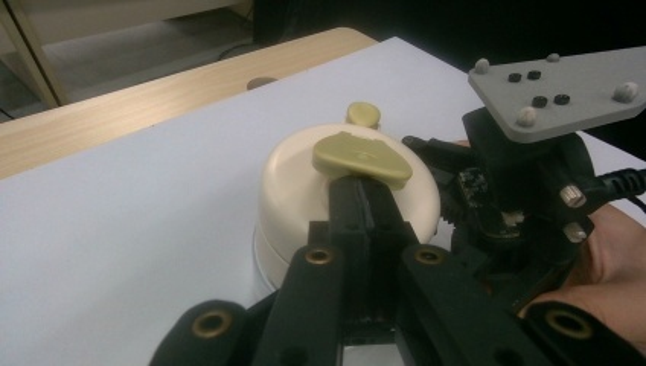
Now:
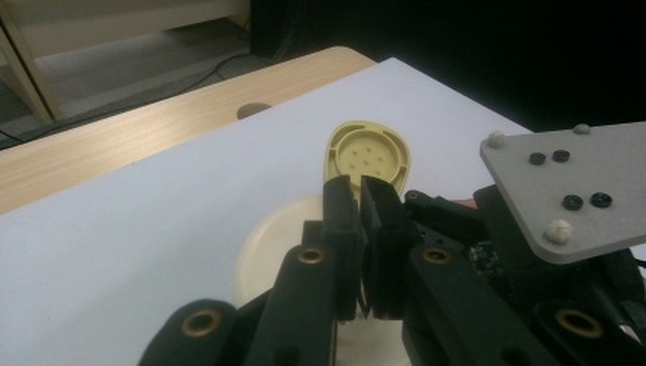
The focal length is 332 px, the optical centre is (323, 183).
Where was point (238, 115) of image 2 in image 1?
[247, 86]
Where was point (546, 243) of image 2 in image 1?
[517, 127]
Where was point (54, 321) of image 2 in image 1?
[86, 257]
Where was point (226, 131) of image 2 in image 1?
[236, 100]
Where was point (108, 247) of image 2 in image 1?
[131, 198]
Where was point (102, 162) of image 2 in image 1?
[120, 128]
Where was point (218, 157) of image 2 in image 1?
[229, 123]
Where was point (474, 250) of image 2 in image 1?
[463, 174]
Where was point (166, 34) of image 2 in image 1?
[169, 23]
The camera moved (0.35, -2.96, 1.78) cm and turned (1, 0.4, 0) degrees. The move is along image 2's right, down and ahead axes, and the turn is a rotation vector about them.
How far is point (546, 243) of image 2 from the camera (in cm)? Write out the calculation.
Match in image 1: (517, 127)
Lens distortion: small
Without the rotation = (517, 127) rotated by (-1, -0.4, 0) degrees = (513, 133)
Parallax in y = 133 - 243 = -110 px
Pixels from centre = 133 - 183 = -50 px
Depth = (focal length * move down - pixels from centre * move ahead) / parallax = (332 * (-2.96) - (-50) * 1.78) / (-110) = (-982.72 - (-89)) / (-110) = -893.72 / (-110) = 8.1 cm
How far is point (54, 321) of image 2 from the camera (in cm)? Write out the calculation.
Match in image 1: (86, 257)
Lens distortion: small
Without the rotation = (86, 257) rotated by (-1, -0.4, 0) degrees = (82, 263)
Parallax in y = 263 - 321 = -58 px
Pixels from centre = 263 - 183 = 80 px
Depth = (focal length * move down - pixels from centre * move ahead) / parallax = (332 * (-2.96) - 80 * 1.78) / (-58) = (-982.72 - 142.4) / (-58) = -1125.12 / (-58) = 19.4 cm
